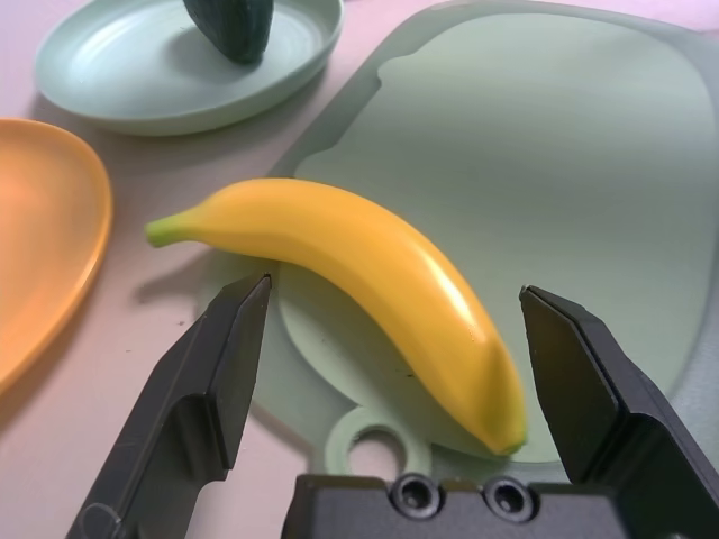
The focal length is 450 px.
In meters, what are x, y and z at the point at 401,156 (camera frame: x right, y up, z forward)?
(0.023, 0.062, 0.239)

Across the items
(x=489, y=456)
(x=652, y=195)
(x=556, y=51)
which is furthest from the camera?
(x=556, y=51)

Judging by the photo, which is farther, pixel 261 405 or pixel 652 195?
pixel 652 195

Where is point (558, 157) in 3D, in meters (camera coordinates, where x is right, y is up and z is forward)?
(0.104, 0.060, 0.230)

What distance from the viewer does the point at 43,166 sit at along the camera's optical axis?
248 millimetres

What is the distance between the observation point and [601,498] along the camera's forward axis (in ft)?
0.197

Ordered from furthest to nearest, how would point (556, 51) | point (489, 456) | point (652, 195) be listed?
point (556, 51), point (652, 195), point (489, 456)

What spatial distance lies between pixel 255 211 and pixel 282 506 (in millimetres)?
108

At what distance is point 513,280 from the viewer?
188 mm

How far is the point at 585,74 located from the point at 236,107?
211 mm

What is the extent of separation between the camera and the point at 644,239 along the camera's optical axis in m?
0.195

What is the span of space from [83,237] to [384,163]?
155 mm

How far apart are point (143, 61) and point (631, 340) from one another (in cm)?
34.4

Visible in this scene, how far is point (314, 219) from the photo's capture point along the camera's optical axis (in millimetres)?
172

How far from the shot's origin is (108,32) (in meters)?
0.326

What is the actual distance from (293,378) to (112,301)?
0.096 m

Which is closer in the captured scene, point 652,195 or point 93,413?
point 93,413

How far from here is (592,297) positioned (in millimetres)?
181

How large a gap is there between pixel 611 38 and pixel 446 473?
0.300 meters

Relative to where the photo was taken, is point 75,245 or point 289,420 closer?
point 289,420

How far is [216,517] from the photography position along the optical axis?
5.66 inches

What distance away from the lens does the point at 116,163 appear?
25.6 cm

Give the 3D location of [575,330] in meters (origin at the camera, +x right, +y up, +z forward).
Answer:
(0.047, -0.013, 0.096)
